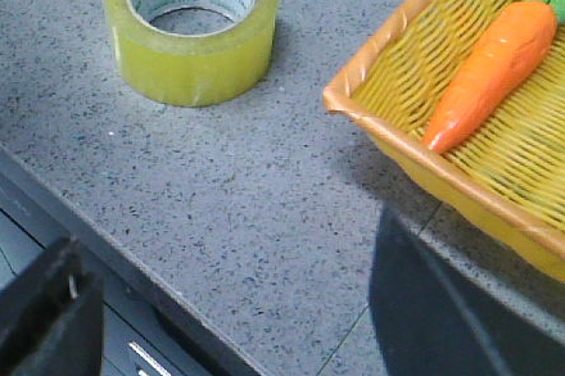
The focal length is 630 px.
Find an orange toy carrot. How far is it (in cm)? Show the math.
Location: (515, 42)
Edges: (491, 26), (539, 62)
Size in the image = sqrt((539 - 491)**2 + (62 - 26)**2) = 60 px
Real size ~ 3.6 cm
Depth = focal length * real size / size in the image = 630 * 3.6 / 60 = 37.8 cm
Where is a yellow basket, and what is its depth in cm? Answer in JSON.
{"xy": [541, 177], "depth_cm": 36.5}
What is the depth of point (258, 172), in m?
0.372
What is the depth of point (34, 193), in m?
0.376
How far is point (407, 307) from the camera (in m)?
0.096
